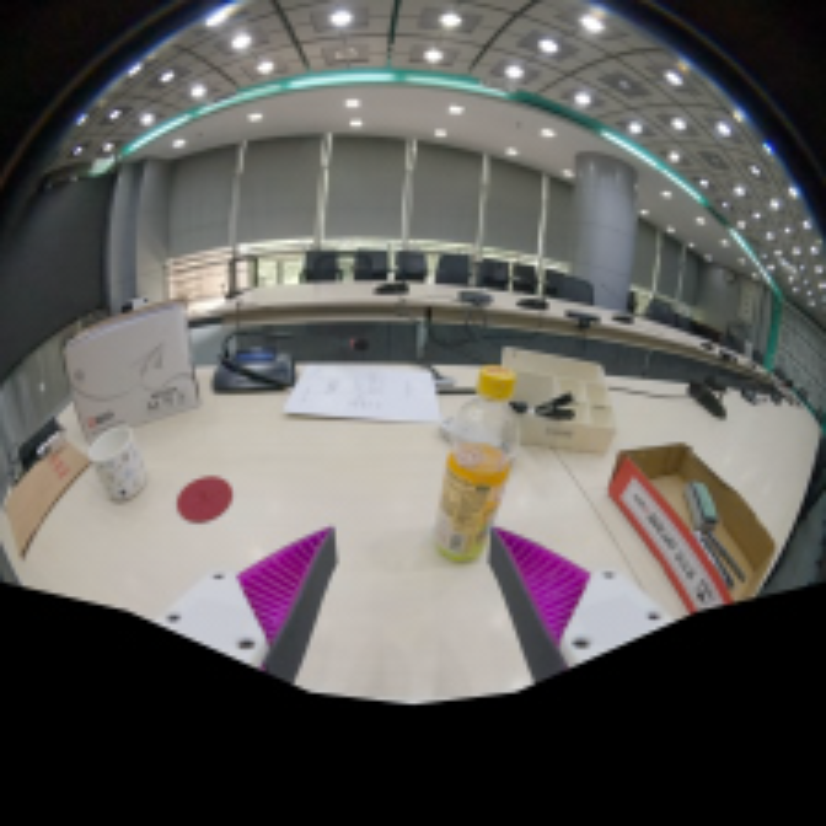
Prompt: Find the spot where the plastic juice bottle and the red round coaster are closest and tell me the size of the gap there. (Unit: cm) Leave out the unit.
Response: 26.5

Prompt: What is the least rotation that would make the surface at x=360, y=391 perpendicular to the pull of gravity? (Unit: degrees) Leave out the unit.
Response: 3

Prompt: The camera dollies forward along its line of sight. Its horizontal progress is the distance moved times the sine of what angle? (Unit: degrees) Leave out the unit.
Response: 61

